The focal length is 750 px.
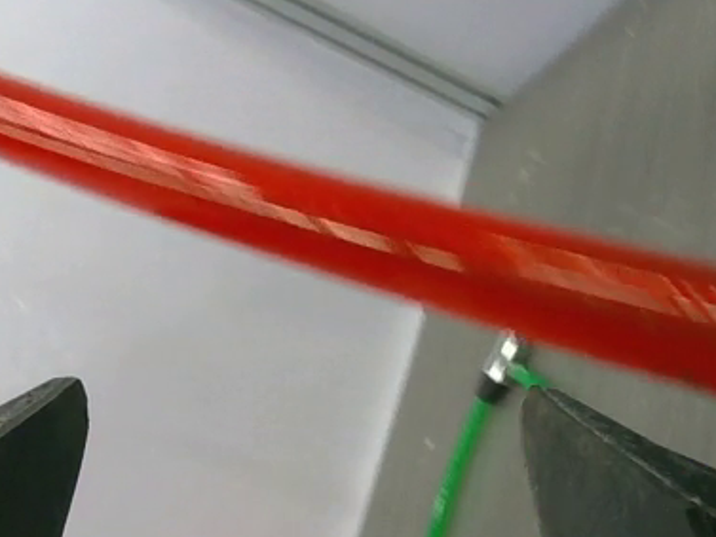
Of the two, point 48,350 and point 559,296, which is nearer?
point 559,296

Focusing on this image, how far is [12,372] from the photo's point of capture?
0.675 metres

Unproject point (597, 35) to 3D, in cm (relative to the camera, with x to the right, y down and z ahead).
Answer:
(21.1, -20.6, 68.1)

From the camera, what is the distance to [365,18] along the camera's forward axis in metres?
0.859

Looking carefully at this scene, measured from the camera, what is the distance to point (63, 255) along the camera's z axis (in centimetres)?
72.2

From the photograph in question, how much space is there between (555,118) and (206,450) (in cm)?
45.1

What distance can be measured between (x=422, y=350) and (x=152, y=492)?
11.74 inches

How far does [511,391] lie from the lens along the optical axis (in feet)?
1.792

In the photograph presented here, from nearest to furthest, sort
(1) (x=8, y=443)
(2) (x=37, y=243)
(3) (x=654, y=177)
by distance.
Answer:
(1) (x=8, y=443)
(3) (x=654, y=177)
(2) (x=37, y=243)

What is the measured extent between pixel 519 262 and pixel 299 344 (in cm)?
66.7

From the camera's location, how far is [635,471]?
0.328 ft

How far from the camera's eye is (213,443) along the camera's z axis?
0.716 m

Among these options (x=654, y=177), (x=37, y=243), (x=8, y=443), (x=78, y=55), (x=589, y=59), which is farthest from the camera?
(x=78, y=55)

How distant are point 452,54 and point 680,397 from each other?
1.882 feet

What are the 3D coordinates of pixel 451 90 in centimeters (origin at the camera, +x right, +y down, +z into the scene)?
(10.9, -21.1, 90.5)

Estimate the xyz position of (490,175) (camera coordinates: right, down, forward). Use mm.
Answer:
(136, -95, 785)

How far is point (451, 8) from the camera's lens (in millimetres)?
804

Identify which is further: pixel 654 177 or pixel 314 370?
pixel 314 370

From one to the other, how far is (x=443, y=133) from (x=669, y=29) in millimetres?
371

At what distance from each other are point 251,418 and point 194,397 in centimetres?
6.1

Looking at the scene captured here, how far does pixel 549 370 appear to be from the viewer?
512 millimetres

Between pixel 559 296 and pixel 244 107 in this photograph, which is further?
pixel 244 107

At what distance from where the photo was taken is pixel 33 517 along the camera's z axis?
115 mm
